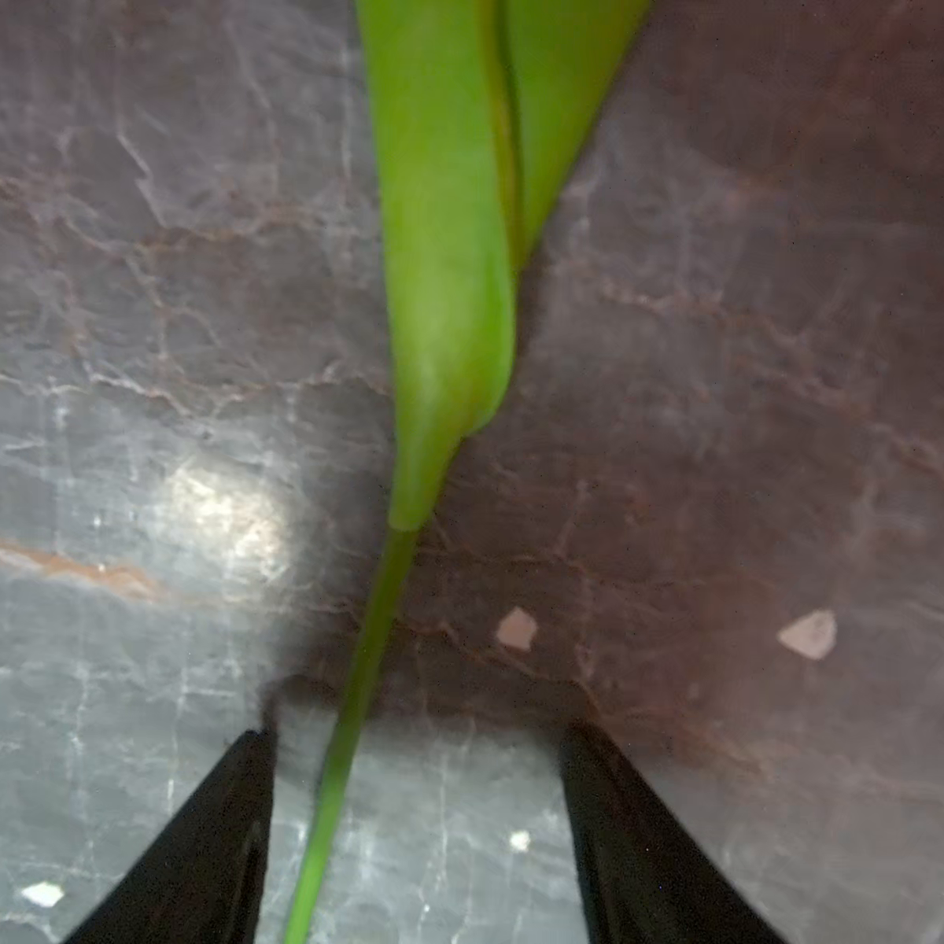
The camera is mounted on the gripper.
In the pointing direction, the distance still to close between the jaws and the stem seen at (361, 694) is 0.005 m.
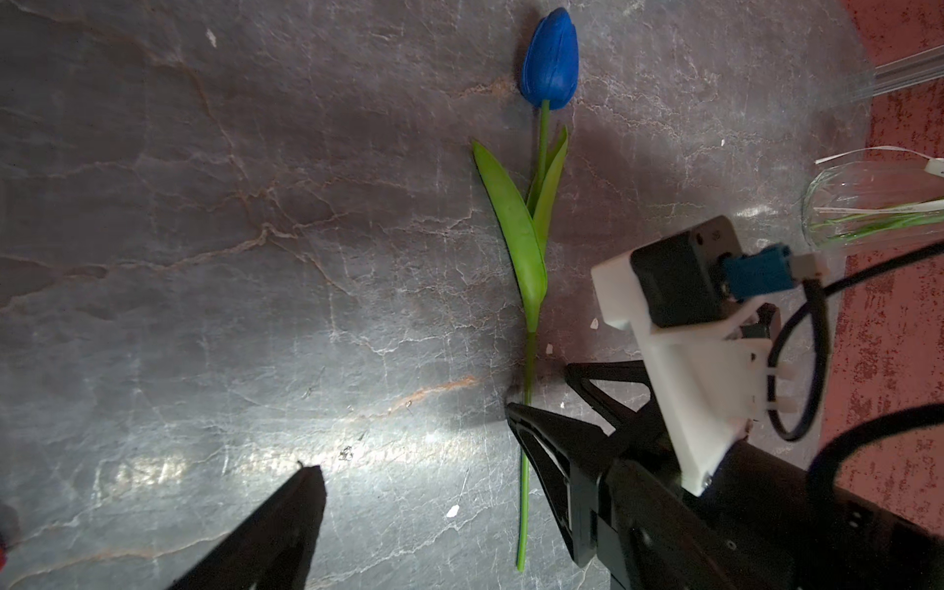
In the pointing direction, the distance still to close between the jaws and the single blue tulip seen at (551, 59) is 0.165 m.
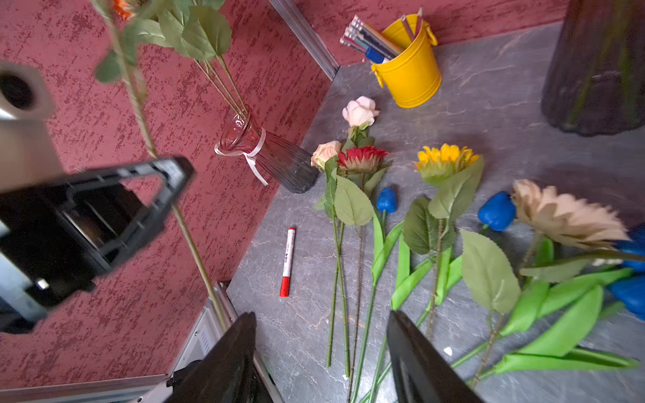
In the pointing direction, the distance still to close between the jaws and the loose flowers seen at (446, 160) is 0.236 m.
